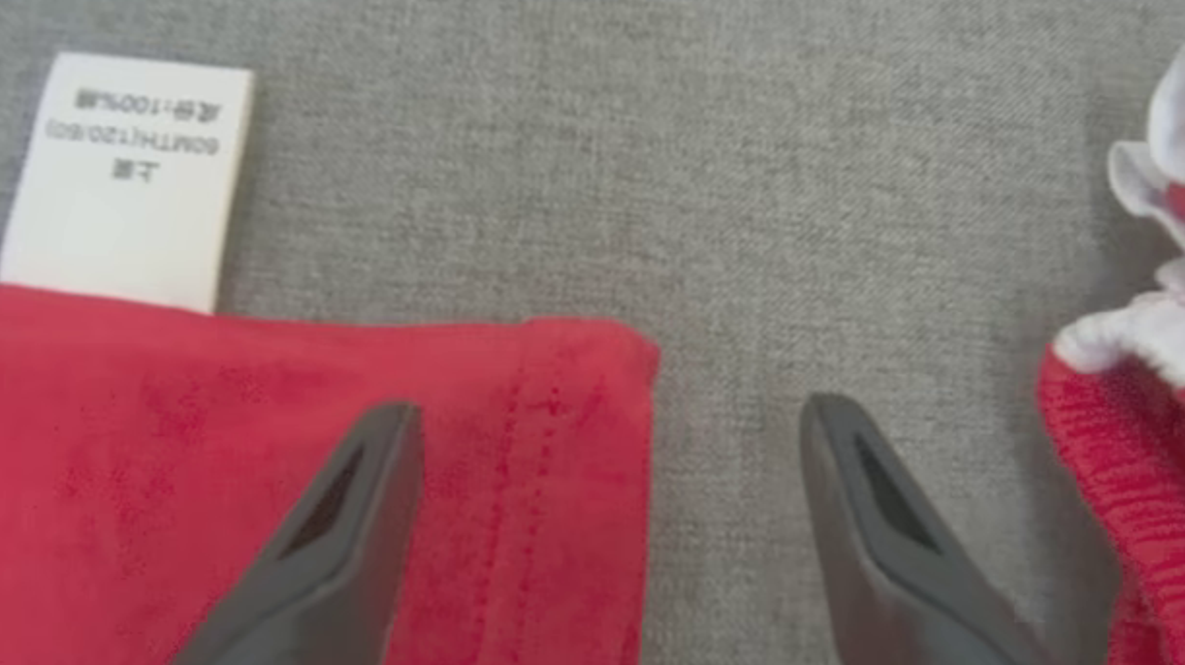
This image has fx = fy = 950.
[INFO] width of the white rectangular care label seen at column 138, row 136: 2.7 cm
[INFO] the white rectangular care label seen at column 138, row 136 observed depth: 12.6 cm
